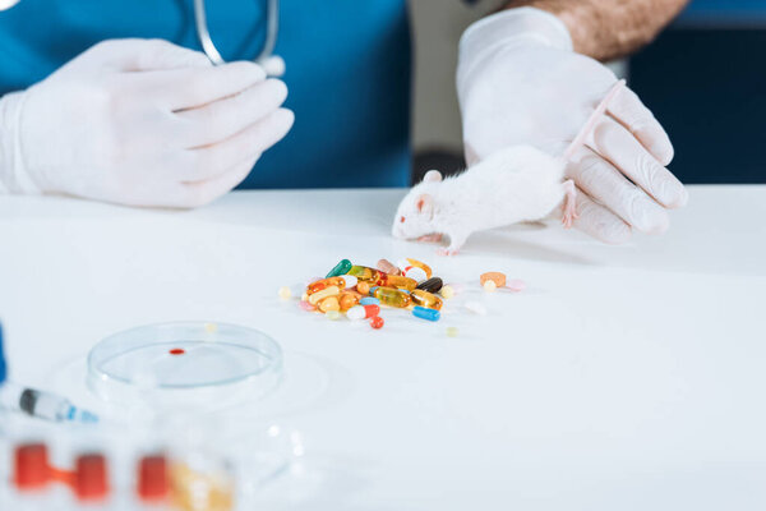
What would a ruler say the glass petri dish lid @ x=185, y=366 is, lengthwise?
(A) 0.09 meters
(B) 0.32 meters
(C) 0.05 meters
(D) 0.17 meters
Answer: (A) 0.09 meters
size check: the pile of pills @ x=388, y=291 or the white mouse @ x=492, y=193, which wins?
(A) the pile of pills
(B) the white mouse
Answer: (B) the white mouse
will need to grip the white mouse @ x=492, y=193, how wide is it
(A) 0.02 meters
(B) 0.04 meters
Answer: (B) 0.04 meters
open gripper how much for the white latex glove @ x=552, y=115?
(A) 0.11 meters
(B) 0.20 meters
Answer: (A) 0.11 meters
